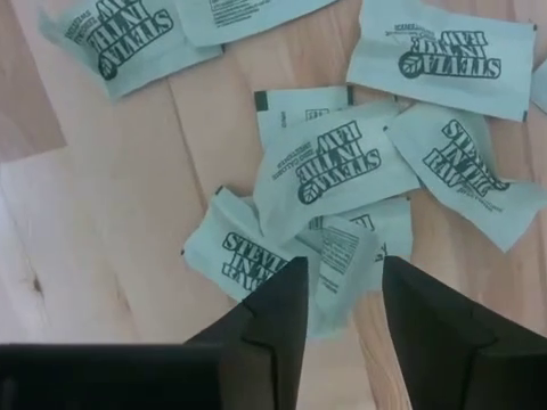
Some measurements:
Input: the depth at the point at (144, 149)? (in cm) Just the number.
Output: 14.2
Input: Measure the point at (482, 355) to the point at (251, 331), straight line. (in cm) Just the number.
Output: 3.7
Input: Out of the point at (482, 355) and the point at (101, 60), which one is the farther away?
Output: point at (101, 60)
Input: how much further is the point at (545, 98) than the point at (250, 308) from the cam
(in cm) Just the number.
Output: 4.8
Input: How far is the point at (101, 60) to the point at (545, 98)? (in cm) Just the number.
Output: 15.6
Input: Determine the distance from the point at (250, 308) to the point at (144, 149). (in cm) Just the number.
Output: 9.1
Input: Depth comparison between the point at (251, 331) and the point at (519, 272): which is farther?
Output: point at (519, 272)
